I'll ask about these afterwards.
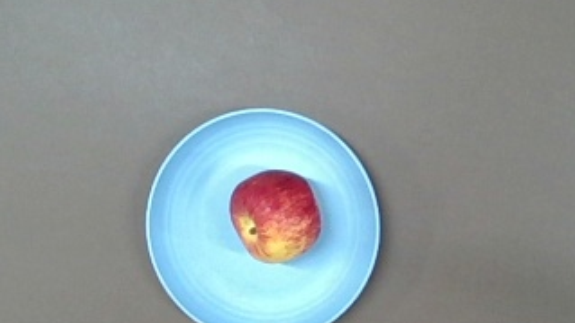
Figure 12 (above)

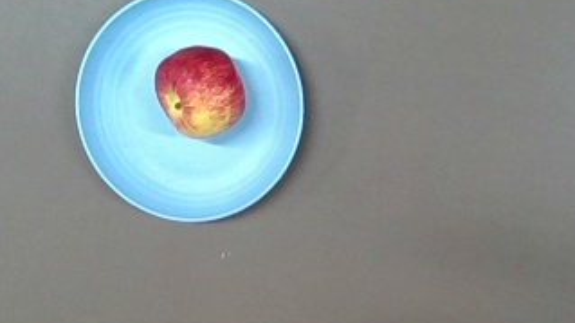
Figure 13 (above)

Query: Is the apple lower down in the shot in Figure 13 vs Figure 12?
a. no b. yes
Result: a. no
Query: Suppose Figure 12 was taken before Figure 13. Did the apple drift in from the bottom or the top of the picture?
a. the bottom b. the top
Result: a. the bottom
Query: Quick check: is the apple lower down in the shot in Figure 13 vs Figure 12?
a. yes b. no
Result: b. no
